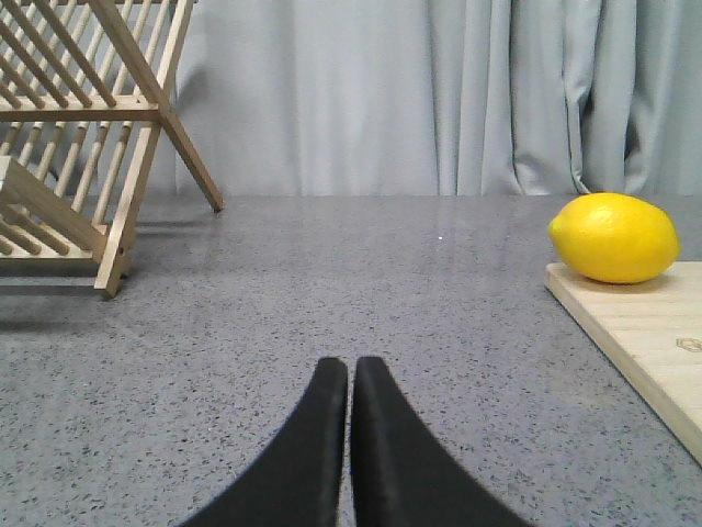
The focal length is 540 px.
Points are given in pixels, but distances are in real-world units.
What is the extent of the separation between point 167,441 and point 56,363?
121 mm

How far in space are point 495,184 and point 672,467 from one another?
545mm

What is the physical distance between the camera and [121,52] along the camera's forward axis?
1.473 ft

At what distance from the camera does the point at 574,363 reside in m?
0.330

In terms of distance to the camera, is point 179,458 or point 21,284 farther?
point 21,284

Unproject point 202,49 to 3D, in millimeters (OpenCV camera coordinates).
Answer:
(-196, -251, 714)

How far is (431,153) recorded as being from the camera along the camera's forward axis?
2.487 feet

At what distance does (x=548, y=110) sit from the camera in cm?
71.1

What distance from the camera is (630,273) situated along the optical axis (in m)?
0.376

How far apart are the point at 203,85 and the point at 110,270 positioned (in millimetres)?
381

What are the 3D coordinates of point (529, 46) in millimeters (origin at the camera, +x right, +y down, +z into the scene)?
(227, -249, 696)

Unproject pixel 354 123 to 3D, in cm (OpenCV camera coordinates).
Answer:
(0.4, -16.4, 75.4)

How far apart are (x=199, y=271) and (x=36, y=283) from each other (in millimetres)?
134

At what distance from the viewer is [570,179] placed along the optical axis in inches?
29.41

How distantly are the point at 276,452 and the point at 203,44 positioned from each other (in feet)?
2.374

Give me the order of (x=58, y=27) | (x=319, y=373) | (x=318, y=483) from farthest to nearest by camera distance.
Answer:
(x=58, y=27), (x=319, y=373), (x=318, y=483)

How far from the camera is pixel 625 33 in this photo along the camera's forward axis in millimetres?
671

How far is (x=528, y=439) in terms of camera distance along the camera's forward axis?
0.864 feet

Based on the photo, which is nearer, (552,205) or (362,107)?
(552,205)

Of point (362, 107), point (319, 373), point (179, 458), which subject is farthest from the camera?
point (362, 107)

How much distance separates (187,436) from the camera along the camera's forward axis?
10.63 inches

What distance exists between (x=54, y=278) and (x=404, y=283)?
1.004ft

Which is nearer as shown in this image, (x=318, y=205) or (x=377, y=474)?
(x=377, y=474)
